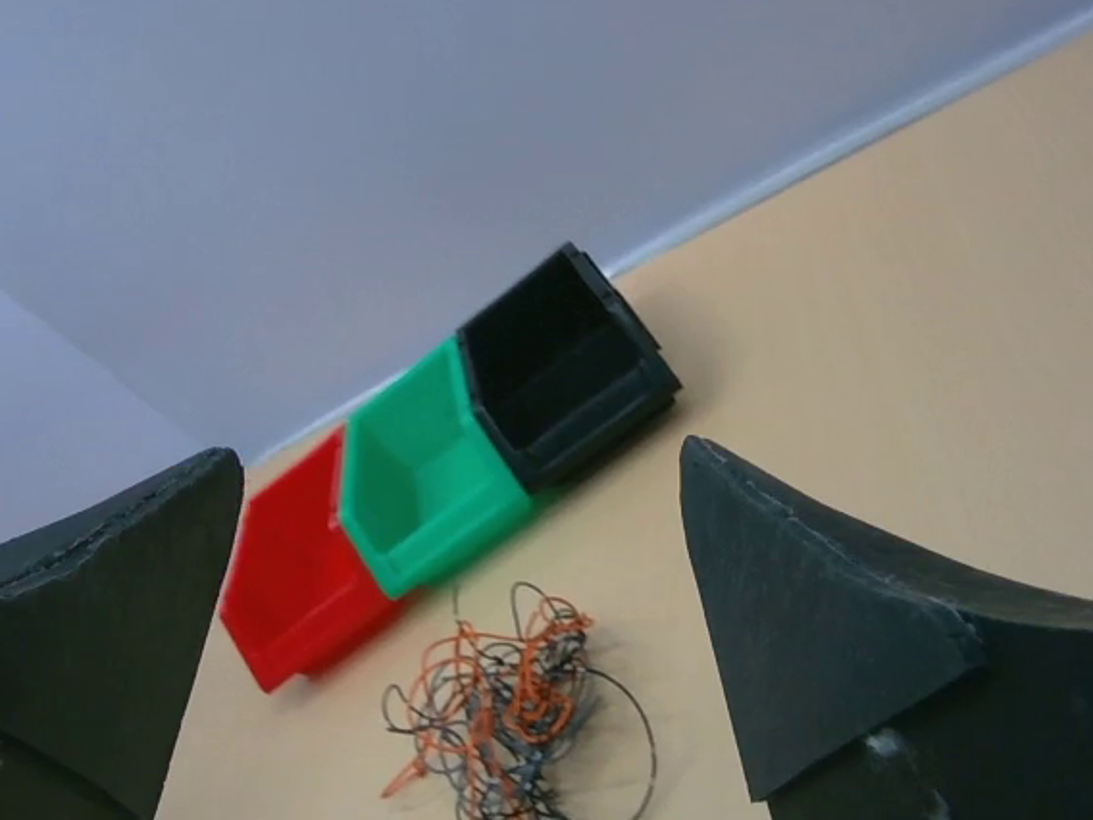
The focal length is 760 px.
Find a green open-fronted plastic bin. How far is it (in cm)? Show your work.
Position in the image: (435, 520)
Endpoints: (341, 508), (487, 439)
Size in the image = √((487 − 341)² + (508 − 439)²) = 161 px
Real size ≈ 10.9 cm
Depth = focal length × real size / size in the image = 760 × 10.9 / 161 = 51.5 cm
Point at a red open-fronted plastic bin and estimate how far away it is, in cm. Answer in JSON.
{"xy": [303, 570], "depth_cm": 61.7}
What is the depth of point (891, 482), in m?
0.34
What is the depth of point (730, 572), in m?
0.12
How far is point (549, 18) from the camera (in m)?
0.59
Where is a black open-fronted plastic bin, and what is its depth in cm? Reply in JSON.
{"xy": [564, 366], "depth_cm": 58.7}
